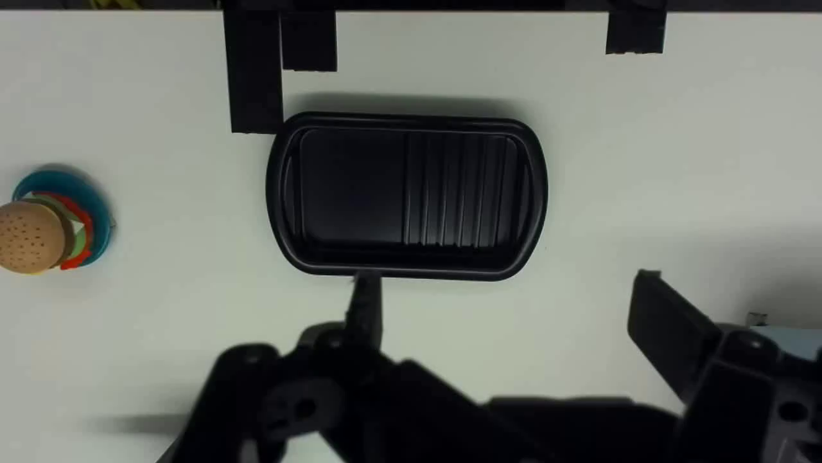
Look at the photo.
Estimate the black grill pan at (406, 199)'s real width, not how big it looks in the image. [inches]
6.0 inches
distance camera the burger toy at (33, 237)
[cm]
41.9 centimeters
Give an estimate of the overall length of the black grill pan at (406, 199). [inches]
10.4 inches
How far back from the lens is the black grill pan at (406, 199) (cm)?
46.1 centimeters
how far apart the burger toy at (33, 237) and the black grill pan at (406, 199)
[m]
0.336 meters
